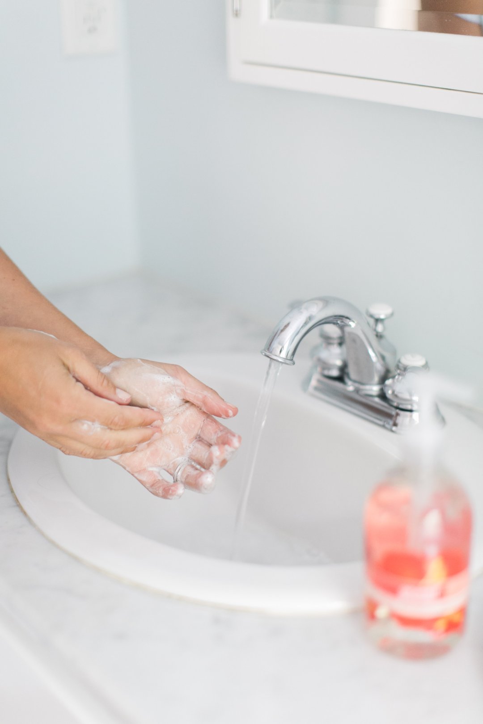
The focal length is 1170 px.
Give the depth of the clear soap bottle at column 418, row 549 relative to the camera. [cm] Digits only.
70.7
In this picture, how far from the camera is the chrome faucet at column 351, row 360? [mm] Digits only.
982
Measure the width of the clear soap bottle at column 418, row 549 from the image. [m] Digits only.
0.062
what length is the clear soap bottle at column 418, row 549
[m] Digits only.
0.166
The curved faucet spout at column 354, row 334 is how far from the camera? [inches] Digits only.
37.6
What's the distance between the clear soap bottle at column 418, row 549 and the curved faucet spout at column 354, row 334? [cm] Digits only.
28.4
